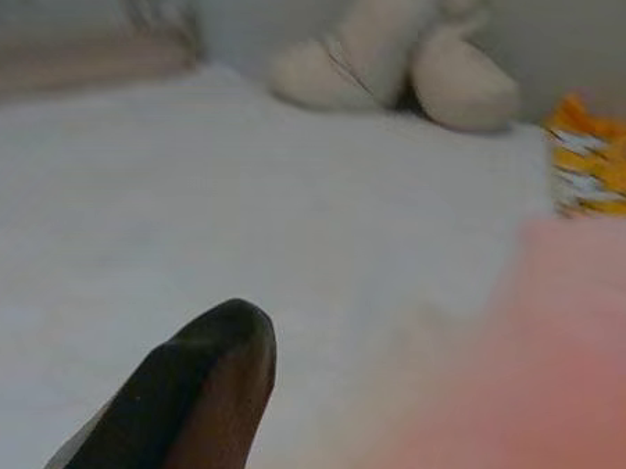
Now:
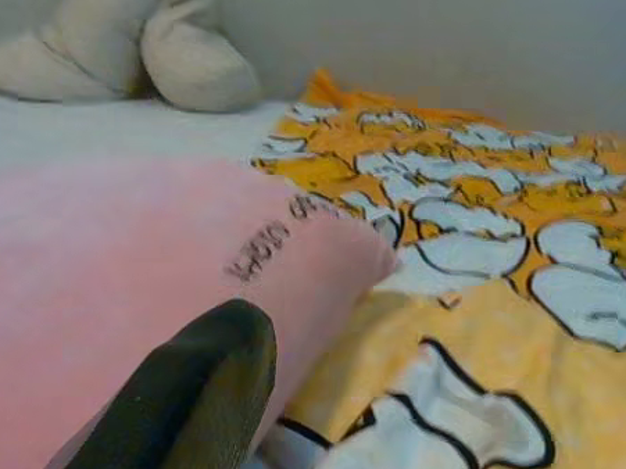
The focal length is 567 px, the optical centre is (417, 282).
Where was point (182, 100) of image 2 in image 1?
[448, 118]
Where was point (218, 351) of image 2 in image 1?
on the gripper
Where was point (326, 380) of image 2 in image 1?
out of view
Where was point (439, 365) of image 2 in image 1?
out of view
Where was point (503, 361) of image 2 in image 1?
out of view
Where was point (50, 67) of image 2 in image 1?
[331, 77]
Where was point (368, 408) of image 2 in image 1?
out of view
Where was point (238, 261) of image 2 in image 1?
out of view
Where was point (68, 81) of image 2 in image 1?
[344, 91]
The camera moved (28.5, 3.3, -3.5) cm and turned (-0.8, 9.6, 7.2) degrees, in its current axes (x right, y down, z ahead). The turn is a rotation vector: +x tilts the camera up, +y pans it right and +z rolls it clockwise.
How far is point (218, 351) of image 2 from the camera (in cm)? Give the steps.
Same point in image 1: it moves with the camera, so can't triangulate
Depth by eye ≈ 7.8 cm
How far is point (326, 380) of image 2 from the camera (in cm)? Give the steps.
Same point in image 1: out of view, so can't triangulate
Depth by eye ≈ 34.1 cm
